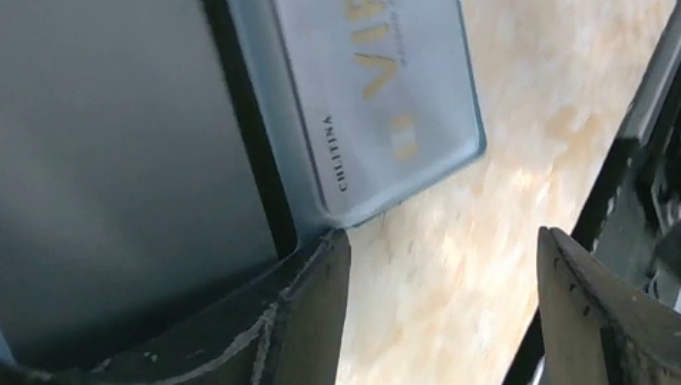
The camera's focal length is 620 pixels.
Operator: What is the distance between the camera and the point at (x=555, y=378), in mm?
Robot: About 120 millimetres
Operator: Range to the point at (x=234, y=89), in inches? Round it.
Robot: About 5 inches
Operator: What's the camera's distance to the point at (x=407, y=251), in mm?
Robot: About 178 millimetres
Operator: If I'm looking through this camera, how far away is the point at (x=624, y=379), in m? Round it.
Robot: About 0.07 metres
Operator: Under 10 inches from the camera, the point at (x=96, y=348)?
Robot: Yes
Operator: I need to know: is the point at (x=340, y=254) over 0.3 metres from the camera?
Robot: No
